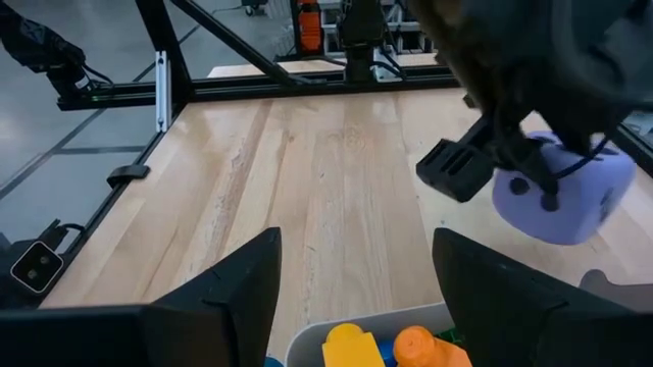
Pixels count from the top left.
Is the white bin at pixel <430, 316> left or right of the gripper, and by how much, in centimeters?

It's 6.2 centimeters right.

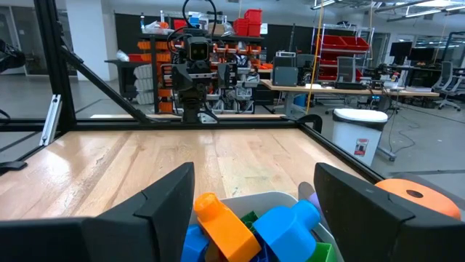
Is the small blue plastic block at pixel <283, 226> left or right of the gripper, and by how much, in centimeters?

It's 3.3 centimeters right.

